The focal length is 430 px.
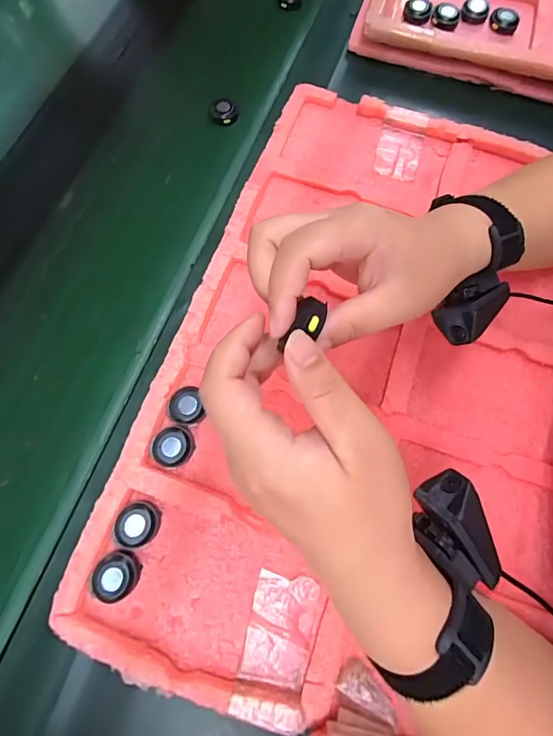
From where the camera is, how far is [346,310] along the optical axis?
0.212 metres

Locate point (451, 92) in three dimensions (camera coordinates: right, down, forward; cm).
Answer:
(20.0, -31.6, 42.4)

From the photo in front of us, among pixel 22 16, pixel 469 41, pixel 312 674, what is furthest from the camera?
pixel 22 16

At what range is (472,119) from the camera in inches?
17.07

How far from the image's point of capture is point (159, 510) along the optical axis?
0.359 metres

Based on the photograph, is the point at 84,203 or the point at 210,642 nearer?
the point at 210,642

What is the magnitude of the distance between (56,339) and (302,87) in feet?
1.125

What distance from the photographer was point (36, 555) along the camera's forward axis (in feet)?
1.264

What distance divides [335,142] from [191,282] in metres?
0.203

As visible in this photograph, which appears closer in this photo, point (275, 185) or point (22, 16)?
point (275, 185)

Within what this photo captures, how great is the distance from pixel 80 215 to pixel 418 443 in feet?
1.313

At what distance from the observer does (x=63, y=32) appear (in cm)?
64.3

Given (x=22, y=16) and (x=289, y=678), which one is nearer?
(x=289, y=678)

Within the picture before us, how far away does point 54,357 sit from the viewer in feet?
1.377

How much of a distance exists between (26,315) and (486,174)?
18.15 inches

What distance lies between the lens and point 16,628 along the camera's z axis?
1.217 feet

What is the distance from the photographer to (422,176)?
389 mm

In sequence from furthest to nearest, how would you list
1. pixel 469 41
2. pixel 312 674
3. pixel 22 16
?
1. pixel 22 16
2. pixel 469 41
3. pixel 312 674

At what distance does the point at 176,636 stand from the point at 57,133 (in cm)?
64.4

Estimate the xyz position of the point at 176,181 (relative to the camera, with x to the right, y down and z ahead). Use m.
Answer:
(-0.111, -0.213, 0.469)

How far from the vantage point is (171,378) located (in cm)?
36.3

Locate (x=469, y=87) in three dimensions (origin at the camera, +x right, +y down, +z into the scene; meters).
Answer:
(0.219, -0.319, 0.418)
